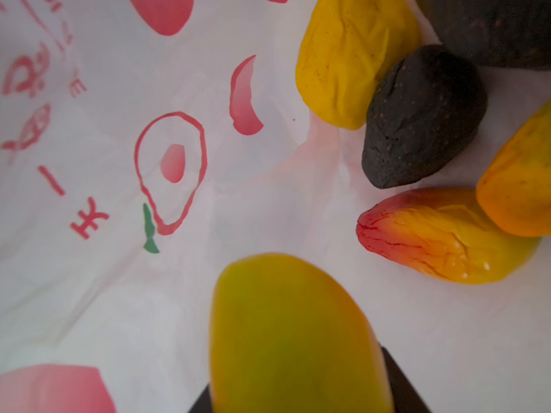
For horizontal centring in the photo, must the red-orange mango travel left or right?
=> left
Would the gripper fingertips be able to reach the dark avocado by moving at most 8 centimetres in a straight line? Yes or no?
=> no
Tell me if the yellow lemon is on the right or left side of the gripper as shown in the photo.
=> right
To land on the dark avocado, should the red-orange mango move up or down on screen?
=> up
